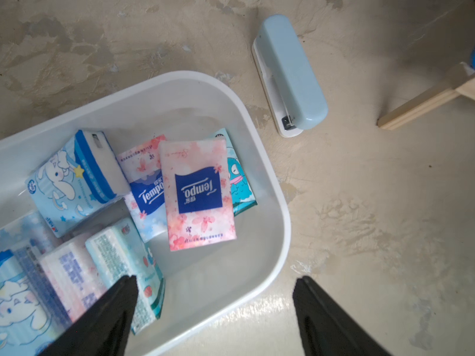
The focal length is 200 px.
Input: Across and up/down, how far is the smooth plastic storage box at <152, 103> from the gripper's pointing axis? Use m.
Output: left by 0.050, up by 0.063
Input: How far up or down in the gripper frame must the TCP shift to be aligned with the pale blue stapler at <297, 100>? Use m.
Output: up by 0.062
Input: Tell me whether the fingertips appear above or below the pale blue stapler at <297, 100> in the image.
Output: below
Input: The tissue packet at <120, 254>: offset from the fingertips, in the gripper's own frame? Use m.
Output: left by 0.069, down by 0.025, forward by 0.040
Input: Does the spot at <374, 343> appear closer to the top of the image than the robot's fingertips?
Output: no
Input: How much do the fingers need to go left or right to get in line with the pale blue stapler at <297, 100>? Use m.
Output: right by 0.069
